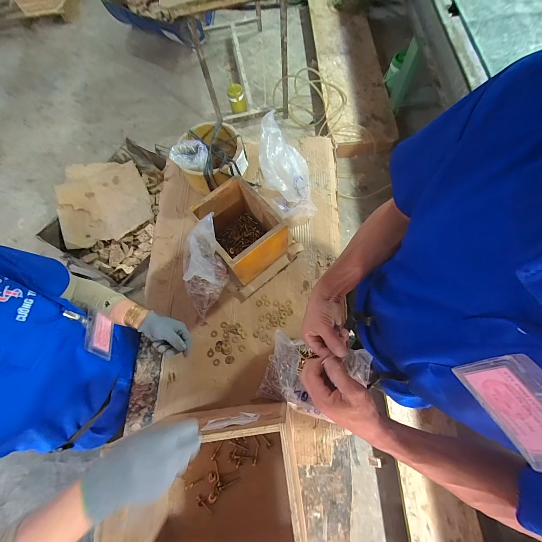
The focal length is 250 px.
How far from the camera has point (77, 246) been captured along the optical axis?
1.46 m

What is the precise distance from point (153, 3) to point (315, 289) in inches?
104.46

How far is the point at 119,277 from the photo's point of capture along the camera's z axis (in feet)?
4.82

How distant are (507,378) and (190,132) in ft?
3.06

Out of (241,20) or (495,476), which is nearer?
(495,476)

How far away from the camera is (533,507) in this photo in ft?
0.95

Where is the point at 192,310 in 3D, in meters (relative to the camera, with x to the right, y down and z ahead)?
(-0.230, 0.116, 0.726)

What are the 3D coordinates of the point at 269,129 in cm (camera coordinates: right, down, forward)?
(-0.3, -34.6, 60.1)

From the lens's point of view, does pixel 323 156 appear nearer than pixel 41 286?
No

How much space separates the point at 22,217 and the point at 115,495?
2100mm

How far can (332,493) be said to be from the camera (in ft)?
1.86

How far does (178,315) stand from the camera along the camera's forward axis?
72.4cm

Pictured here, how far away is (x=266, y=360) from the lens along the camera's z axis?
670mm

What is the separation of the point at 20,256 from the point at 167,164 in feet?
1.86

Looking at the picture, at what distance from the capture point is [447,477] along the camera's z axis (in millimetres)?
325

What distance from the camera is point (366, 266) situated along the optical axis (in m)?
0.47

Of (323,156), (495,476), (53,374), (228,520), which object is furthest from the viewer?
(323,156)

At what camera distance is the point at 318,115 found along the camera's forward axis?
5.817 feet

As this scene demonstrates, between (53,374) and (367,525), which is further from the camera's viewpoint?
(367,525)

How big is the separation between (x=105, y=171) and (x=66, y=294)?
4.200 ft

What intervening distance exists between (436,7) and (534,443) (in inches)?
76.54

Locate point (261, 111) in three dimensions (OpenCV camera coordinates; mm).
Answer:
(-66, -1149, 1776)

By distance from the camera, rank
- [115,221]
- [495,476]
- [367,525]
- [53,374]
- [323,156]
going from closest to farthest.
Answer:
1. [495,476]
2. [53,374]
3. [323,156]
4. [367,525]
5. [115,221]
